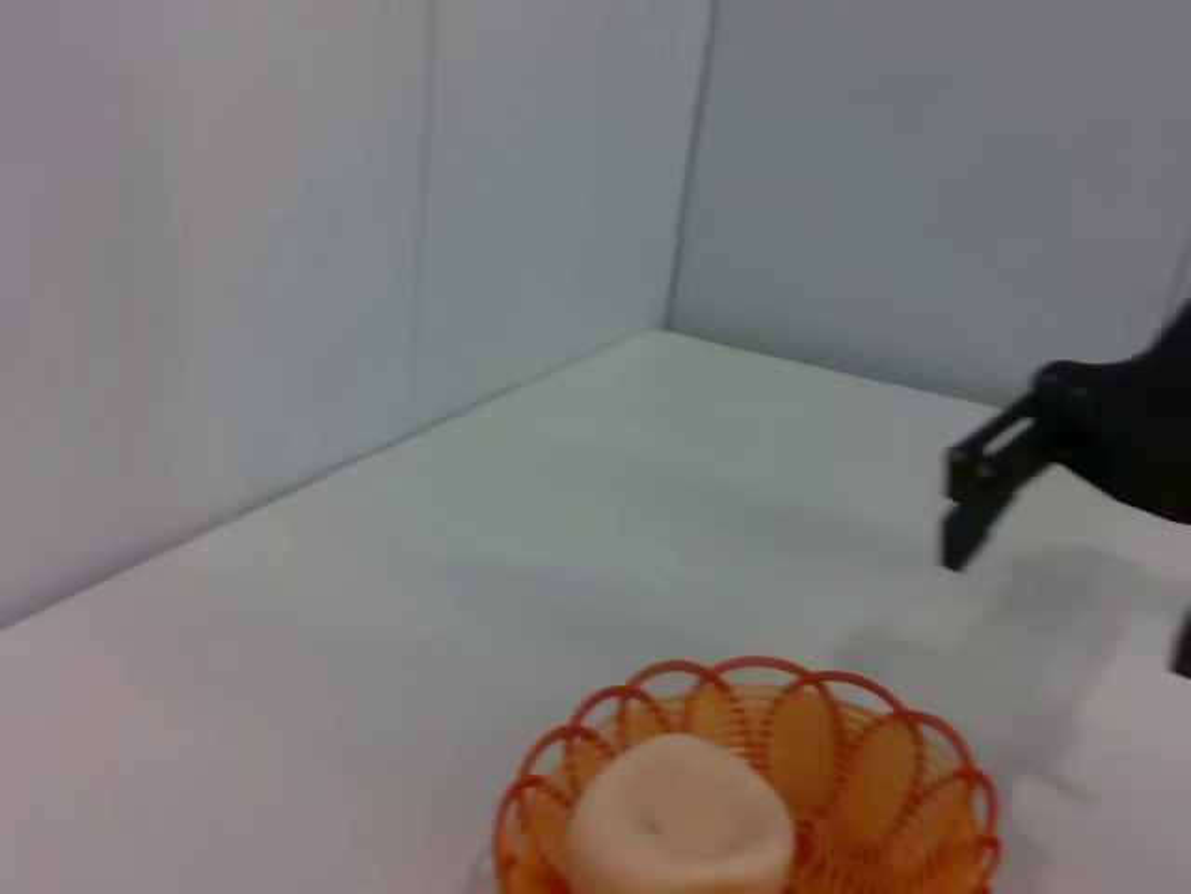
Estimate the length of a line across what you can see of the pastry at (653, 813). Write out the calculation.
Actual size: about 6.1 cm
Edge pixels: (574, 813), (788, 813)
Apparent size = 788 - 574 = 214 px
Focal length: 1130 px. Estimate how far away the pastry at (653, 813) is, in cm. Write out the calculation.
Distance from the camera = focal length * actual size / apparent size = 1130 * 6.1 / 214 = 32.2 cm
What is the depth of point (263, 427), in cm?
58.4
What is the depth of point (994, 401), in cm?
90.2
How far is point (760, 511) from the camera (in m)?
0.660
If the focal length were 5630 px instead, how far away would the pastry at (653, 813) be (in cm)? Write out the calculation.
Distance from the camera = focal length * actual size / apparent size = 5630 * 6.1 / 214 = 160.5 cm
